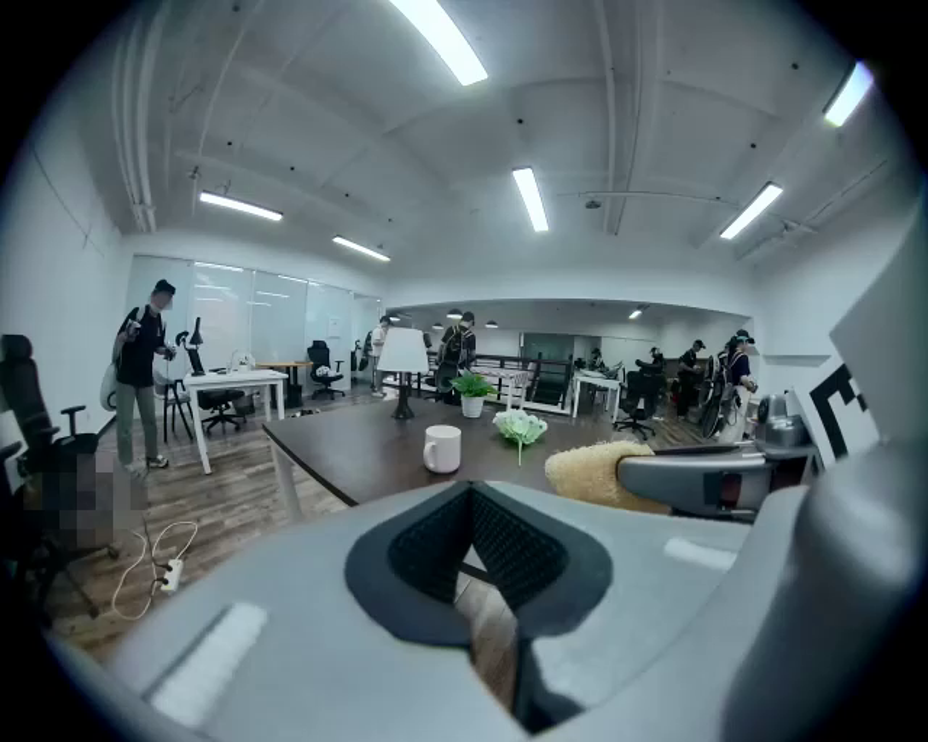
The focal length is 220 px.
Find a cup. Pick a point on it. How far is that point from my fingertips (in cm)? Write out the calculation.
Where the fingertips would meet: at (481, 474), depth ~ 11.0 cm
Cup: at (440, 449), depth ~ 46.0 cm
Ahead = object depth - fingertip depth = 46.0 - 11.0 = 35.0 cm
Right of the fingertips ~ -6.5 cm
Down from the fingertips ~ 11.2 cm
Straight-line distance = sqrt(ahead**2 + right**2 + down**2) = sqrt(35.0**2 + (-6.5)**2 + 11.2**2) = 37.3 cm
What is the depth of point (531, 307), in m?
4.579
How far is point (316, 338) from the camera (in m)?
3.920
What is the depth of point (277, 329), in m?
3.241
